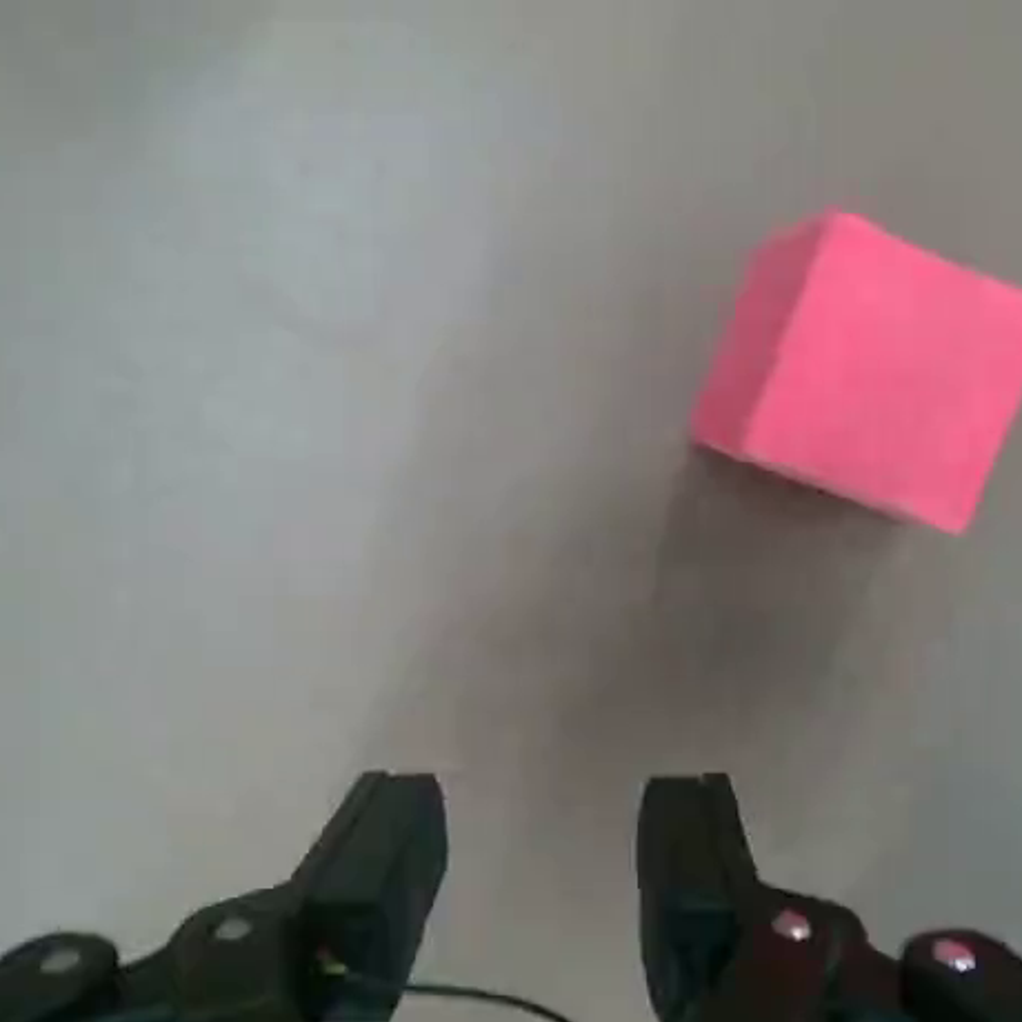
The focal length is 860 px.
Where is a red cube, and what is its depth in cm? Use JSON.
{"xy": [876, 367], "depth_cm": 20.1}
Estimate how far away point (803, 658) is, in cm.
27.3
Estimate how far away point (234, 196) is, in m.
0.226
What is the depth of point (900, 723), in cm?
28.3
